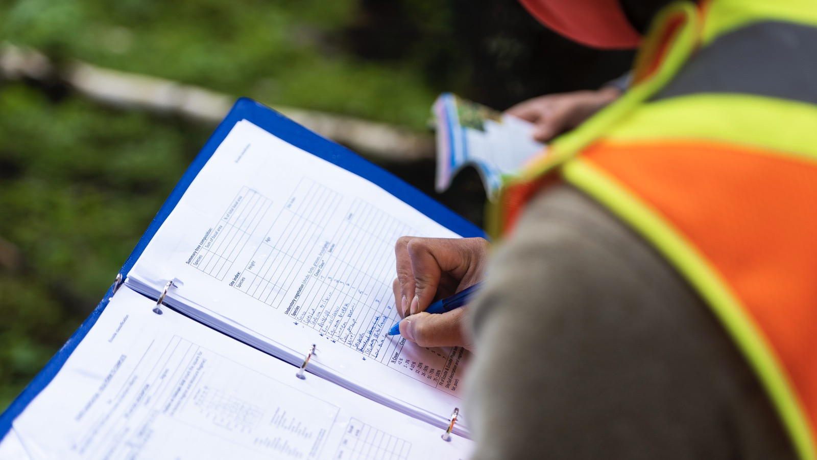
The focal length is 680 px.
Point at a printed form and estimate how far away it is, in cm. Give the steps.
Location: (202, 400)
Opposite edges: (49, 384), (471, 443)
Size in the image = sqrt((471 - 49)^2 + (443 - 384)^2) = 426 px
True size: about 26.7 cm
Depth = focal length * true size / size in the image = 680 * 26.7 / 426 = 42.6 cm
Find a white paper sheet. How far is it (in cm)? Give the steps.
Location: (302, 268)
Opposite edges: (191, 184), (461, 388)
Size in the image = sqrt((461 - 191)^2 + (388 - 184)^2) = 338 px
True size: about 24.4 cm
Depth = focal length * true size / size in the image = 680 * 24.4 / 338 = 49.1 cm
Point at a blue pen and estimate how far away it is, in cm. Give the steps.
Location: (445, 304)
Opposite edges: (386, 334), (481, 284)
Size in the image = sqrt((481 - 386)^2 + (334 - 284)^2) = 107 px
True size: about 7.4 cm
Depth = focal length * true size / size in the image = 680 * 7.4 / 107 = 47.0 cm
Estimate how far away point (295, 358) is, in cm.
45.3
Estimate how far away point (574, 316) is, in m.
0.27
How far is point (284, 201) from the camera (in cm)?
52.0
